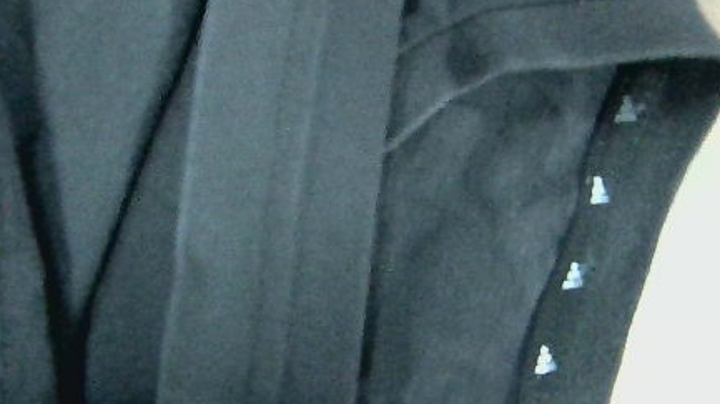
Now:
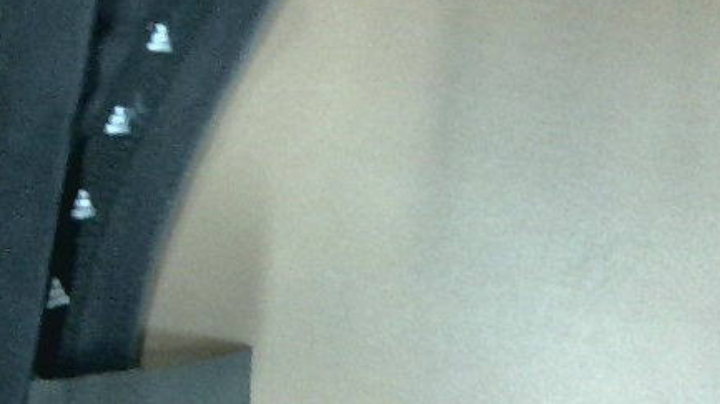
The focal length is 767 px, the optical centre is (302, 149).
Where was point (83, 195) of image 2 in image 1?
[545, 351]
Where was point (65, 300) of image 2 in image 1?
out of view
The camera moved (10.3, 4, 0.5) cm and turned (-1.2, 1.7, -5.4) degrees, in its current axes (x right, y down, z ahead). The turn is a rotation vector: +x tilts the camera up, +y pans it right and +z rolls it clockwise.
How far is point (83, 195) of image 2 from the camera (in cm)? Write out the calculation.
Same point in image 1: (545, 351)
Lens distortion: small
With the camera's turn undone = (545, 351) rotated by (1.2, -1.7, 5.4) degrees = (500, 353)
Parallax in x = 500 - 83 = 417 px
Pixels from centre = 500 - 302 = 198 px
Depth = (focal length * move right - pixels from centre * move ahead) / parallax = (767 * 10.3 - 198 * 0.5) / 417 = (7900.1 - 99) / 417 = 7801.1 / 417 = 18.7 cm
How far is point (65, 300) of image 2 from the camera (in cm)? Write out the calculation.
Same point in image 1: out of view, so can't triangulate
Depth ~ 18.6 cm
